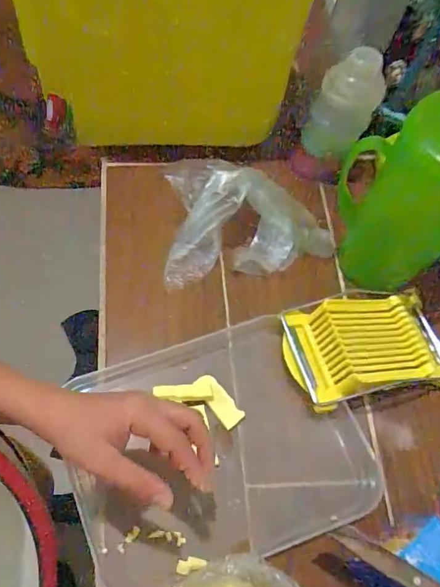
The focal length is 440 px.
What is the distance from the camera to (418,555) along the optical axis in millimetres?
363

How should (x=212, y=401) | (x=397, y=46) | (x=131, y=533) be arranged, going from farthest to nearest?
(x=397, y=46) > (x=212, y=401) > (x=131, y=533)

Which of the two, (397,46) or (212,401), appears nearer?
(212,401)

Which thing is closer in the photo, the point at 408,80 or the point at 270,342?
the point at 270,342

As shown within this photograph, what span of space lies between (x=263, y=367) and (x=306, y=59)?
0.518 metres

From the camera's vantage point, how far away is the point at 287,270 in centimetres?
60.0

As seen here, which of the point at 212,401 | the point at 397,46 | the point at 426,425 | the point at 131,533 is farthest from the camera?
the point at 397,46

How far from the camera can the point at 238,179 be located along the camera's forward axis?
1.818ft

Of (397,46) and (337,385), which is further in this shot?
(397,46)

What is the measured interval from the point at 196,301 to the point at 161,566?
0.309 meters

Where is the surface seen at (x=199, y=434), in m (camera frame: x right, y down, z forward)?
(-0.017, 0.109, 0.323)

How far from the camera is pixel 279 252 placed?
60.2cm

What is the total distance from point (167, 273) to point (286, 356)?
7.17 inches

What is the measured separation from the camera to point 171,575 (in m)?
0.383

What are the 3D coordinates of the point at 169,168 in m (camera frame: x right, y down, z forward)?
(-0.077, -0.168, 0.648)

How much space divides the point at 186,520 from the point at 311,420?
0.181 m

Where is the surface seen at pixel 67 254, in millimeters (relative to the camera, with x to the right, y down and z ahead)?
(-197, -47, 552)

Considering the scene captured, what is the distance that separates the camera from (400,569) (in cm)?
34.2

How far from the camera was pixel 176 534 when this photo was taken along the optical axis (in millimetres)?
406

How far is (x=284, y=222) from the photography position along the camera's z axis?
60.0 centimetres

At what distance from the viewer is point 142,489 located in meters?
0.295

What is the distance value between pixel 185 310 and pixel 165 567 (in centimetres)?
29.9
